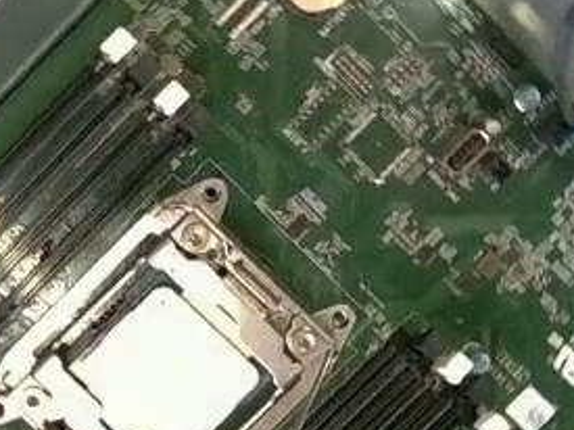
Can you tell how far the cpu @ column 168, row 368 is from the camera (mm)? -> 249
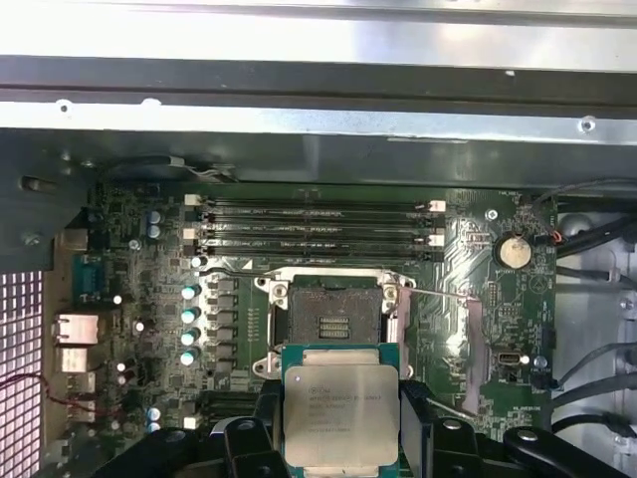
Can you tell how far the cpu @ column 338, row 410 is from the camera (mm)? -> 146
